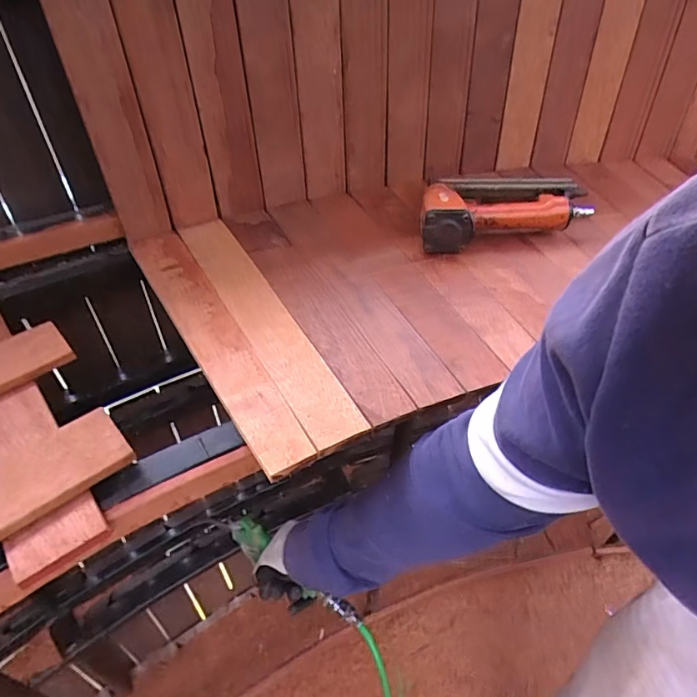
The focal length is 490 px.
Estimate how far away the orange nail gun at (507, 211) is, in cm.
67.8
